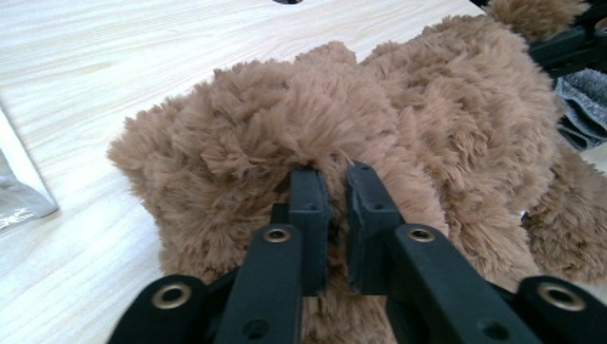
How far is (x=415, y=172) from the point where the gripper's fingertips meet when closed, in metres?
0.033

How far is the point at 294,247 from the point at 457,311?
0.033 metres

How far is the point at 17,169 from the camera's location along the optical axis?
0.194 meters

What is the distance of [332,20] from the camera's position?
13.75 inches

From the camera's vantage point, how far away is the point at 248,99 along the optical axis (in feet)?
0.337

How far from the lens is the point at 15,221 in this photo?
180 mm

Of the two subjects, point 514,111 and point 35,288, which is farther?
point 35,288

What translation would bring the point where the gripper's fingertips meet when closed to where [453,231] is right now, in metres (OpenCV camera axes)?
(0.052, 0.017, 0.014)

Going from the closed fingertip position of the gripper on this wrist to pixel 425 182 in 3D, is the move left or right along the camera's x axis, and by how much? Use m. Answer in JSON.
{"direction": "right", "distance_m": 0.036}

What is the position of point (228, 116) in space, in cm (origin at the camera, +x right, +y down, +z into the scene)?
(-2.5, -1.8, 10.3)

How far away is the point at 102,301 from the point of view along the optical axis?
16.9 centimetres

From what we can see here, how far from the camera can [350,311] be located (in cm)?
9.7

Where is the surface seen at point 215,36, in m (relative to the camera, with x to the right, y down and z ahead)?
(-0.085, -0.131, 0.298)

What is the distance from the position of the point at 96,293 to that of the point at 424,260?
183mm

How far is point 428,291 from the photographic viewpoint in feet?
0.178

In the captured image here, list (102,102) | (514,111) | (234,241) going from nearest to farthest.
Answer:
(234,241) < (514,111) < (102,102)

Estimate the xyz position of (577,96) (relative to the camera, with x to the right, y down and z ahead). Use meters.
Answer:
(0.281, -0.078, 0.316)

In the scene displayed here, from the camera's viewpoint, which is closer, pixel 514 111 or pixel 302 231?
pixel 302 231

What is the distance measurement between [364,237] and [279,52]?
26.5 centimetres

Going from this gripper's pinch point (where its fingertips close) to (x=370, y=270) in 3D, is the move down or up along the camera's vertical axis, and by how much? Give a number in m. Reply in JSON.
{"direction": "down", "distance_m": 0.017}

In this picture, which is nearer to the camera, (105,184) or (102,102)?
(105,184)

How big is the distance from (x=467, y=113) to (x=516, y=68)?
0.049 meters

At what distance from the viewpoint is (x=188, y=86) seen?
0.259 m

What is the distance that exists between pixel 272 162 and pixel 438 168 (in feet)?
0.222

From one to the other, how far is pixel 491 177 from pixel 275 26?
0.878 feet

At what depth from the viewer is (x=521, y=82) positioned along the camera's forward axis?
15.4 centimetres

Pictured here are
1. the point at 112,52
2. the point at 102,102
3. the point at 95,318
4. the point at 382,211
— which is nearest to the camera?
the point at 382,211
